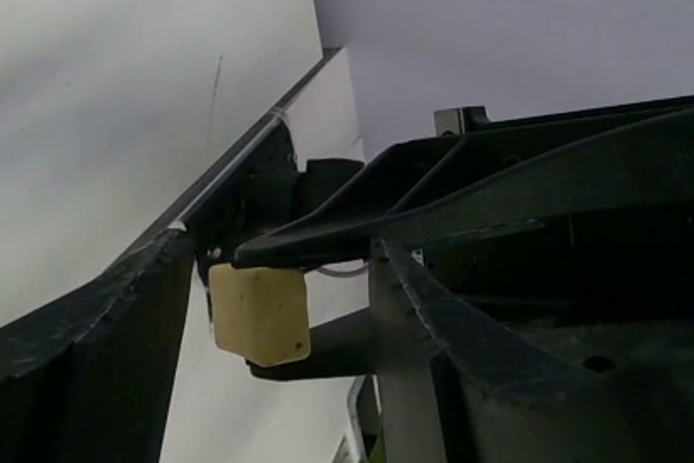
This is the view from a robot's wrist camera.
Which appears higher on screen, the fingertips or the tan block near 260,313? the fingertips
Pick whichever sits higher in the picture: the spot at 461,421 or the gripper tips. the gripper tips
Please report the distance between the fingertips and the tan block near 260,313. 1.5 centimeters
